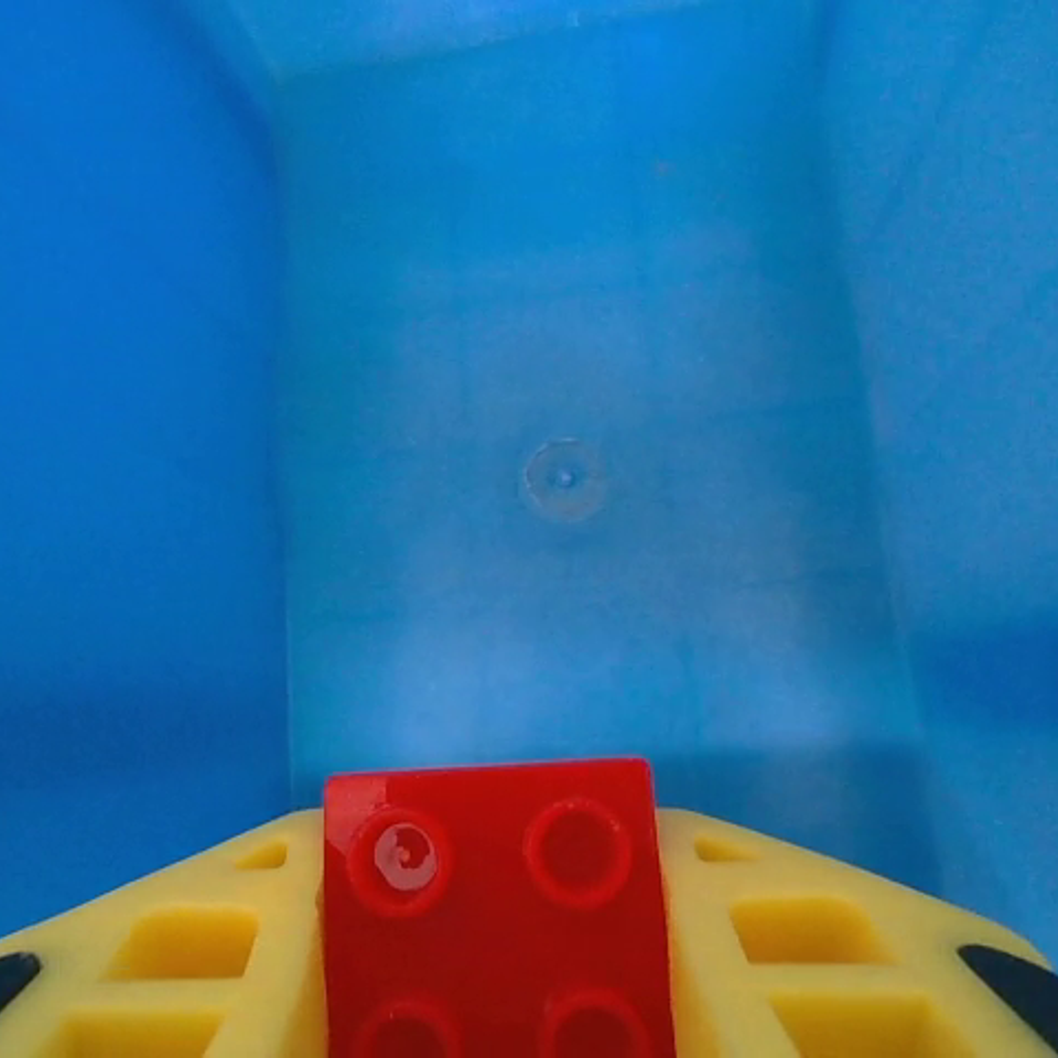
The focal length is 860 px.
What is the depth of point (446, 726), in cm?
17.4
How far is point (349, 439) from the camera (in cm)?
18.8
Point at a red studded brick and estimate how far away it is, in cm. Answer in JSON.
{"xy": [488, 915], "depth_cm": 6.9}
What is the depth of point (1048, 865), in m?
0.123
